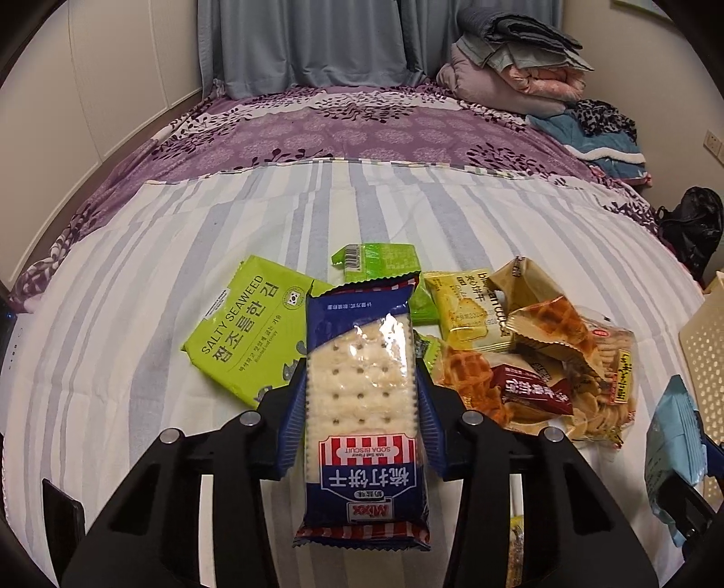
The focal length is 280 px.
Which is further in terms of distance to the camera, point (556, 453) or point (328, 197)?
point (328, 197)

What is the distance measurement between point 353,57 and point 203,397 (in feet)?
4.526

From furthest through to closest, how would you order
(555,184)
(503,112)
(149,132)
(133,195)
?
(503,112), (149,132), (555,184), (133,195)

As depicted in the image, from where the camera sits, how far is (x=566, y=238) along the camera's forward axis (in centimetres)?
27.3

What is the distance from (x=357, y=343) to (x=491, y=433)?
6.2 cm

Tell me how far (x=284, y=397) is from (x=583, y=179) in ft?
3.125

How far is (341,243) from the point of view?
0.258 meters

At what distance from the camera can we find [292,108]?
77.5 centimetres

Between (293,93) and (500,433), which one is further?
(293,93)

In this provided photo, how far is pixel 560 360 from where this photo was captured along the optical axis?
0.137m

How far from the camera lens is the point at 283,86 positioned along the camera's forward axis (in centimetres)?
95.4

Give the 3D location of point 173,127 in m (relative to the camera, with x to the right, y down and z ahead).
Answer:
(-0.682, -0.622, 0.711)

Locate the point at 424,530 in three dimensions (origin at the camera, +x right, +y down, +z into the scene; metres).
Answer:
(0.022, 0.079, 0.067)

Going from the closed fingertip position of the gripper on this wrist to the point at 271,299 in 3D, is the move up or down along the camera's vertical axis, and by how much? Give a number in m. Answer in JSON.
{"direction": "up", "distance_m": 0.033}

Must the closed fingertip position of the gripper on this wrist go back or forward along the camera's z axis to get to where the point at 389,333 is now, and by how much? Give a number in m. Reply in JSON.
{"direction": "back", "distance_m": 0.018}

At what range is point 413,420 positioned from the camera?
3.71 inches

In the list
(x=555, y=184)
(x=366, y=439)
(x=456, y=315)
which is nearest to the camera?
(x=366, y=439)

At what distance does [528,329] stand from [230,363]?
0.165 meters

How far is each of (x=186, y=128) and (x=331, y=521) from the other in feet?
3.703

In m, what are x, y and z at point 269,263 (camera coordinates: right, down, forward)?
(-0.059, -0.022, 0.178)

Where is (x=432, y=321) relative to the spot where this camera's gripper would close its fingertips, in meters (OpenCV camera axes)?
(0.053, -0.017, 0.062)

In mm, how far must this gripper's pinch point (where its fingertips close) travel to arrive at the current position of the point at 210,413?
107

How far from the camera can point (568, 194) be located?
507 mm

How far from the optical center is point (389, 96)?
0.889 metres

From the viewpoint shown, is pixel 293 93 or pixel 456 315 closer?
pixel 456 315

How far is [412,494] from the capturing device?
0.078 m

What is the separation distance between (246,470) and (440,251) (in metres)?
0.234
